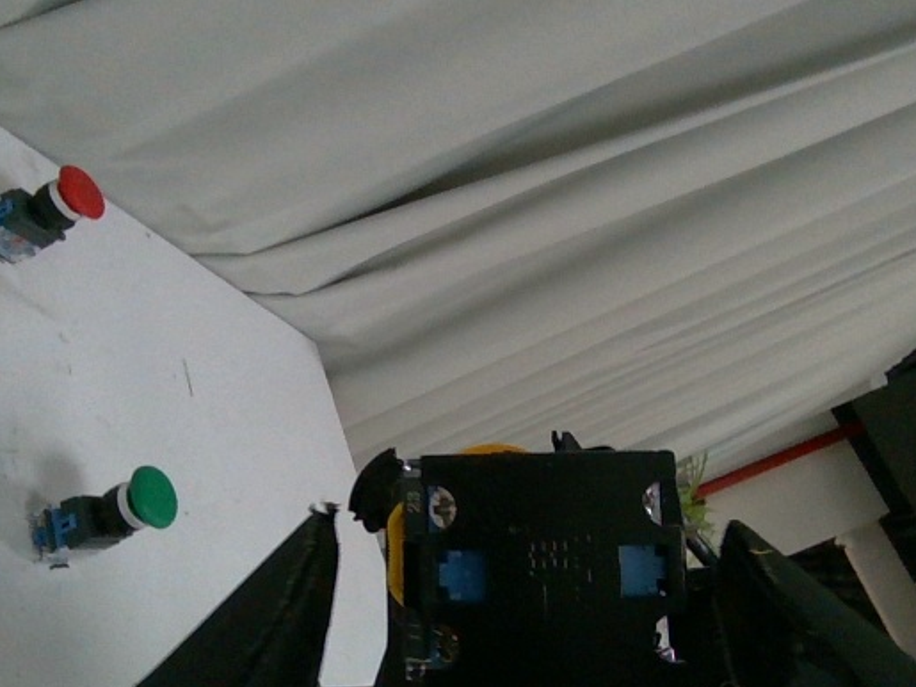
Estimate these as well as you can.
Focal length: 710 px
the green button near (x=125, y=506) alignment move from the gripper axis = Left: 7.6 inches, down: 7.8 inches.
